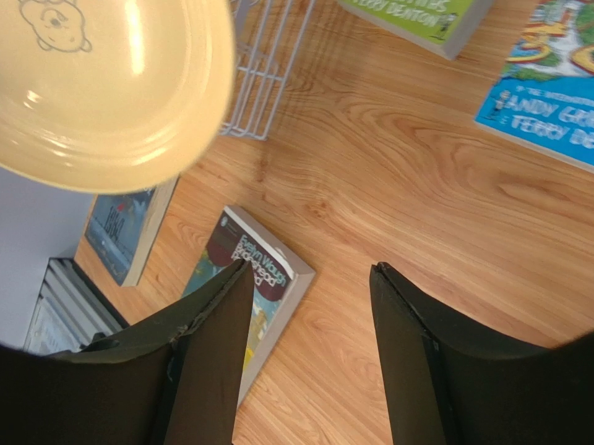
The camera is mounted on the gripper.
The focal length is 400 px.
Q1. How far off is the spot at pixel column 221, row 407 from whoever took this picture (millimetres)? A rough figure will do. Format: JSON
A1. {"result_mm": 105}

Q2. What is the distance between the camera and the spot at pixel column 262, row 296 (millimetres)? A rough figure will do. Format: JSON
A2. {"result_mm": 395}

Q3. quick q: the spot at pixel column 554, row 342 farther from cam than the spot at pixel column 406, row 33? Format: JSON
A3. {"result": false}

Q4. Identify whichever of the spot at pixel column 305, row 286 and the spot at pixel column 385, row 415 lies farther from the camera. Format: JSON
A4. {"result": "spot at pixel column 305, row 286"}

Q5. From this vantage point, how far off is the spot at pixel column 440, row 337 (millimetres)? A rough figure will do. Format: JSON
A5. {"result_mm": 76}

